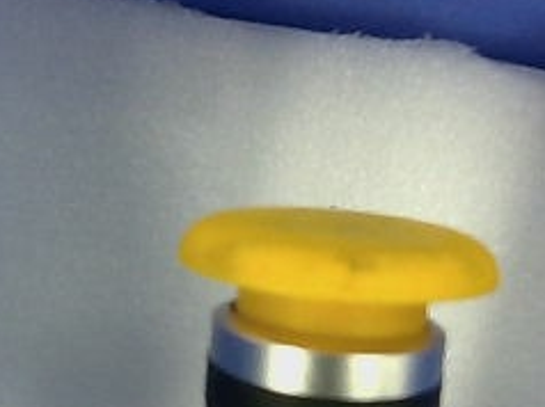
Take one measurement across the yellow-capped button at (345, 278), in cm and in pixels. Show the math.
Real size ≈ 3.9 cm
Endpoints: (197, 273), (494, 283)
Size in the image = √((494 − 197)² + (283 − 273)²) = 297 px
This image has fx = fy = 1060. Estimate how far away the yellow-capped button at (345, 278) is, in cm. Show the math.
Depth = focal length × real size ÷ size in the image = 1060 × 3.9 ÷ 297 = 13.9 cm
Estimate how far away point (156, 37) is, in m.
0.18
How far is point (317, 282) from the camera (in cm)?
13.0
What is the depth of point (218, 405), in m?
0.14
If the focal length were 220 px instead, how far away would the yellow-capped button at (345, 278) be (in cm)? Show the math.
Depth = focal length × real size ÷ size in the image = 220 × 3.9 ÷ 297 = 2.9 cm
